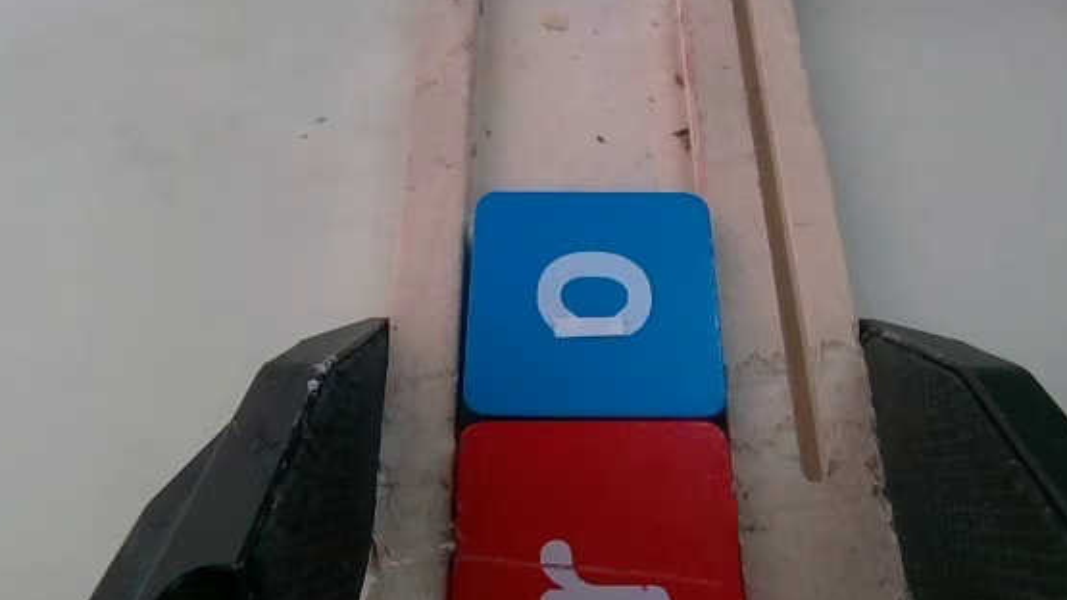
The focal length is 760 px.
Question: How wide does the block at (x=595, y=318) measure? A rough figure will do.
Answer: 3 cm

